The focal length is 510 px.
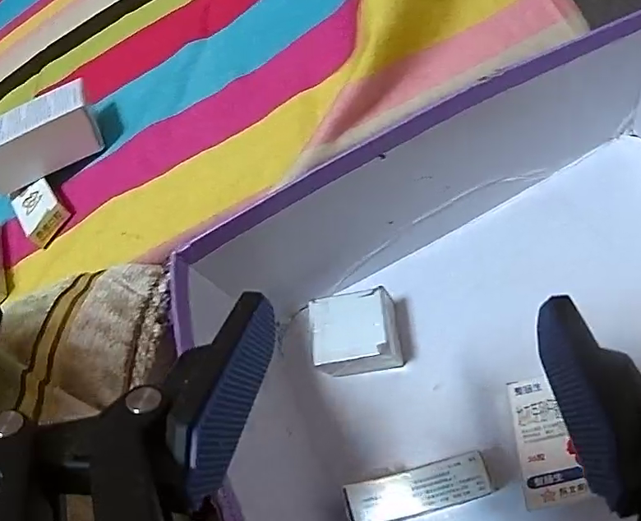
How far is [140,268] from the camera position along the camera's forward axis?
248 millimetres

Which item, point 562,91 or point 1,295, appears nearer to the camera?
point 562,91

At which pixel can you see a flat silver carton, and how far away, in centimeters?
(421, 487), 23.0 centimeters

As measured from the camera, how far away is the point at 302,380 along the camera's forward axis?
0.303 meters

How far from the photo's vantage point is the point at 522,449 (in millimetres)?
215

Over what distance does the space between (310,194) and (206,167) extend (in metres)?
0.065

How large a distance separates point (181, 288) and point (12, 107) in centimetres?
31.2

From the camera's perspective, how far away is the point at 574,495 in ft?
0.644

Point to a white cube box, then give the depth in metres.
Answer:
(355,335), 0.274 metres

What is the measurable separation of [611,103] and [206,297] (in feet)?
0.846

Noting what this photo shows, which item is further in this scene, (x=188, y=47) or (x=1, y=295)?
(x=188, y=47)

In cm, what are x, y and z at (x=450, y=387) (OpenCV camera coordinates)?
(7.1, 7.3, 27.4)

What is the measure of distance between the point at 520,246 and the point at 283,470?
19.1 centimetres

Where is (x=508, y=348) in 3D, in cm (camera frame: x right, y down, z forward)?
(10.4, 5.3, 27.1)

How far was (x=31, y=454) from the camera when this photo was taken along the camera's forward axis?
72mm

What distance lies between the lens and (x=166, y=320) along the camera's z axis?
227 mm

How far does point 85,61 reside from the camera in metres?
0.374

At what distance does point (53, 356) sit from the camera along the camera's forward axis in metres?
0.189

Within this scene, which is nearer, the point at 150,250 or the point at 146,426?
the point at 146,426

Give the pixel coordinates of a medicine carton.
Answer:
[544, 446]
